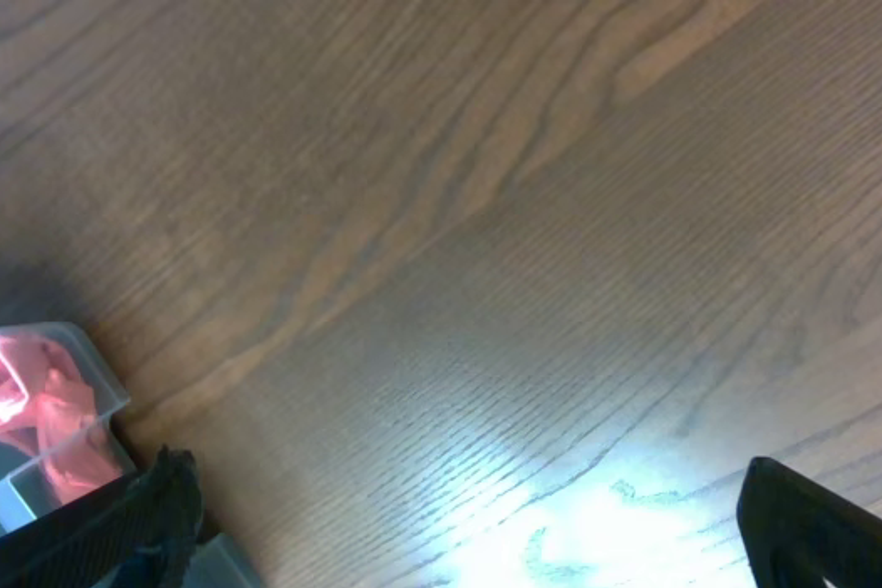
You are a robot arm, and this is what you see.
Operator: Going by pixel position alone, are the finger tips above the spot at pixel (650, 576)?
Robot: Yes.
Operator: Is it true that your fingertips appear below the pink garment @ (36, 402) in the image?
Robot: Yes.
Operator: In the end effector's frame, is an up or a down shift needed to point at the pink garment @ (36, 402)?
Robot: Go down.
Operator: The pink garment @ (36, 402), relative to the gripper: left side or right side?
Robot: Left, I think.
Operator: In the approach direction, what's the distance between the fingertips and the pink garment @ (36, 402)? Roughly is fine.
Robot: 6 inches.
